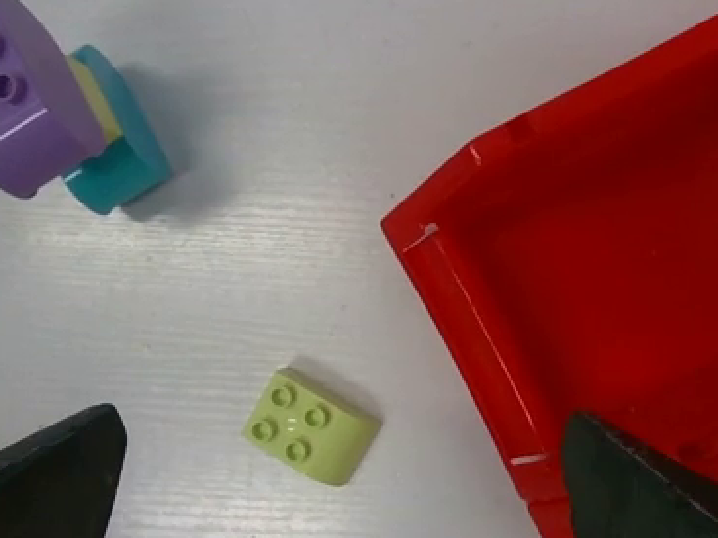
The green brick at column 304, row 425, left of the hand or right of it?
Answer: left
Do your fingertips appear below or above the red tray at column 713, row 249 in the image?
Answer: Below.
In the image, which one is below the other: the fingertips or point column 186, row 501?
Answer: Point column 186, row 501.
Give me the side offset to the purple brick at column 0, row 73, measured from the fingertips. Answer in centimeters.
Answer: left: 11.0
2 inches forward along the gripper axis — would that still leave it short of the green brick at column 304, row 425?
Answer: Yes.
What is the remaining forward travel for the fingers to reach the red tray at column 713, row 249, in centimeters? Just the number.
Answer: 13.6
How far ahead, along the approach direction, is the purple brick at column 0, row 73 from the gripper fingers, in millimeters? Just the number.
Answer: 134
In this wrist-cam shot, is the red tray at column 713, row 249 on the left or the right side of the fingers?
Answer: right
